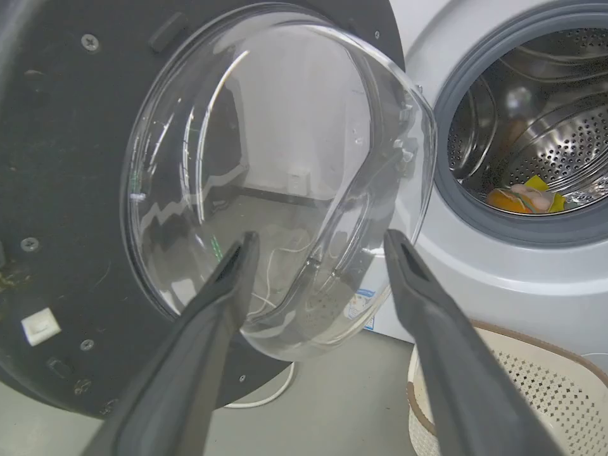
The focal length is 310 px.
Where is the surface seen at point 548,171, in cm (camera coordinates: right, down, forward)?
(60.7, -14.1, 71.4)

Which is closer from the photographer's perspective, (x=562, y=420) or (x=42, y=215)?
(x=42, y=215)

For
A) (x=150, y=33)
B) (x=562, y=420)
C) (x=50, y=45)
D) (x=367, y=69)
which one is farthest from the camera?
(x=562, y=420)

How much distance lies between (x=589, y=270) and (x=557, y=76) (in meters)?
0.455

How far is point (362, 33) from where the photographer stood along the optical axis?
0.292 m

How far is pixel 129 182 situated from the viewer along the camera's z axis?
19.1cm

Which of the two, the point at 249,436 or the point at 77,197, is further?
the point at 249,436

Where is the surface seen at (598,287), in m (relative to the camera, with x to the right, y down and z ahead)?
(0.462, 0.094, 0.443)

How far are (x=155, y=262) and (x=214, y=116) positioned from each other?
10.1 cm

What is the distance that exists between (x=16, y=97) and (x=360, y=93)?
0.683 ft

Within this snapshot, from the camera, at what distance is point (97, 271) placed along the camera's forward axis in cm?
19.5

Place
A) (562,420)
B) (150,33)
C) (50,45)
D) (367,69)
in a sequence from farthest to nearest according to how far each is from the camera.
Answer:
1. (562,420)
2. (367,69)
3. (150,33)
4. (50,45)

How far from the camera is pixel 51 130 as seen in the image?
0.158 m

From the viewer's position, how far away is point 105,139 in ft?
0.578

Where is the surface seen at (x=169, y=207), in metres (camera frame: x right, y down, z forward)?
(-0.084, -0.013, 0.199)

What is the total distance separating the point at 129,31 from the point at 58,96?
51 millimetres

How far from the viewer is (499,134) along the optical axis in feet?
2.410

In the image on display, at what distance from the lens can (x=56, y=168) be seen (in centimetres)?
16.5

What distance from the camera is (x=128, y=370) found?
0.749 ft

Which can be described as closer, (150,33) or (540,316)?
(150,33)

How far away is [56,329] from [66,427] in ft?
2.040

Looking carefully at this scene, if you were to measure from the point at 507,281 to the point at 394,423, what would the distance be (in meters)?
0.330

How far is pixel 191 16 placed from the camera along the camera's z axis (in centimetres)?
18.4
